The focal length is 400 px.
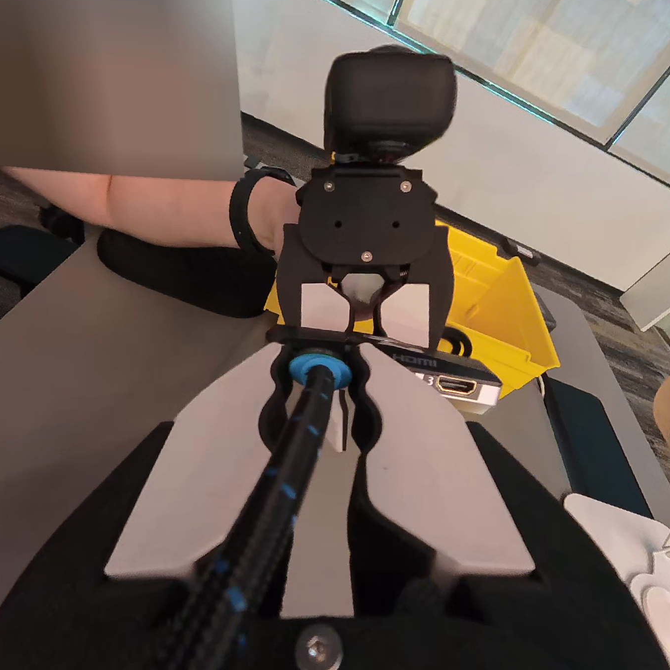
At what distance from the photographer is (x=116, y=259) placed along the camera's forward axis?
39.9 cm

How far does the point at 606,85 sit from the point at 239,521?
3265 millimetres

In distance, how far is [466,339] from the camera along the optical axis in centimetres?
30.6

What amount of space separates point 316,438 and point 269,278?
39.2cm

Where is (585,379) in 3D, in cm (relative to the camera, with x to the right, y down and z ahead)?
(38.1, 7.2, 61.9)

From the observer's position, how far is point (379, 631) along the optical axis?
49 mm

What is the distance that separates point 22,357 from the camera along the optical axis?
0.305m

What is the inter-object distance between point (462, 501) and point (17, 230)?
66.6 cm

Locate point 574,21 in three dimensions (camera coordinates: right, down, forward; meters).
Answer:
(1.280, -1.660, 2.357)

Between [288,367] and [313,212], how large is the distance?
121 mm

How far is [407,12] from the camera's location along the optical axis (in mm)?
2384

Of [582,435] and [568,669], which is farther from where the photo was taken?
[582,435]

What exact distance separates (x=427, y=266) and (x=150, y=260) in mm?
308

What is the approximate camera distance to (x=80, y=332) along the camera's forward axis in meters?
0.340

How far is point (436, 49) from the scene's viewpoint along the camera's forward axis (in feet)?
8.131

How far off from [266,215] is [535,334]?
322 millimetres

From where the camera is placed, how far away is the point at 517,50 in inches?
96.36

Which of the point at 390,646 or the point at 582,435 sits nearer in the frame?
the point at 390,646

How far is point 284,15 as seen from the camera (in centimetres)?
238.4

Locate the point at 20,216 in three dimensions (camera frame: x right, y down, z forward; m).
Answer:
(-1.112, -0.409, 1.431)
